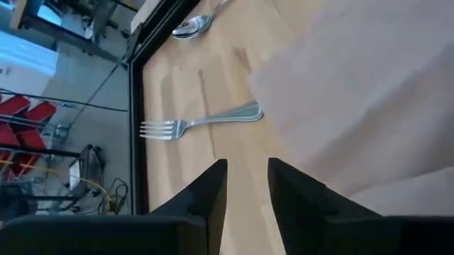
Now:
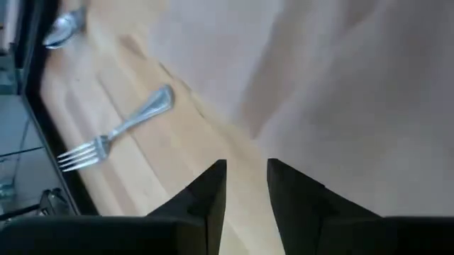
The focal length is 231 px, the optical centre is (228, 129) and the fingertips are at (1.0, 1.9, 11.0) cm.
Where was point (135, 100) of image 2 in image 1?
[226, 102]
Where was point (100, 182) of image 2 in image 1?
[161, 156]
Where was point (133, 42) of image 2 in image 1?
[245, 55]
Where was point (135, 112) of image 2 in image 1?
[221, 112]
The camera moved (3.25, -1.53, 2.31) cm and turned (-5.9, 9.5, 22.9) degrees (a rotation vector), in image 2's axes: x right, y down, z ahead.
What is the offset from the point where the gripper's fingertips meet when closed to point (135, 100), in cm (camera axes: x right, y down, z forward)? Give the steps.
In image 1: (226, 102)
Lens distortion: small
Without the rotation = (226, 102) rotated by (5.9, -9.5, -22.9) degrees = (172, 88)
Parallax in x = 172 - 135 = 37 px
Pixels from centre = 172 - 228 = -56 px
Depth = (focal length * move right - pixels from centre * move ahead) / parallax = (231 * 3.25 - (-56) * 2.31) / 37 = (750.75 - (-129.36)) / 37 = 880.11 / 37 = 23.8 cm
Right of the camera: about -9.7 cm
Down from the camera: about -3.1 cm
Offset = (right, down, depth) - fingertips = (-9.7, -3.1, 23.8) - (1.0, 1.9, 11.0) = (-10.7, -5.0, 12.8) cm
Between the fingers? no
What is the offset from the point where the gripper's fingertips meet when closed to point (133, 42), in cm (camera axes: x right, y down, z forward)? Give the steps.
In image 1: (245, 55)
Lens distortion: small
Without the rotation = (245, 55) rotated by (5.9, -9.5, -22.9) degrees = (171, 34)
Parallax in x = 171 - 133 = 38 px
Pixels from centre = 171 - 228 = -57 px
Depth = (focal length * move right - pixels from centre * move ahead) / parallax = (231 * 3.25 - (-57) * 2.31) / 38 = (750.75 - (-131.67)) / 38 = 882.42 / 38 = 23.2 cm
Right of the camera: about -9.7 cm
Down from the camera: about -8.9 cm
Offset = (right, down, depth) - fingertips = (-9.7, -8.9, 23.2) - (1.0, 1.9, 11.0) = (-10.7, -10.8, 12.2) cm
Between the fingers? no
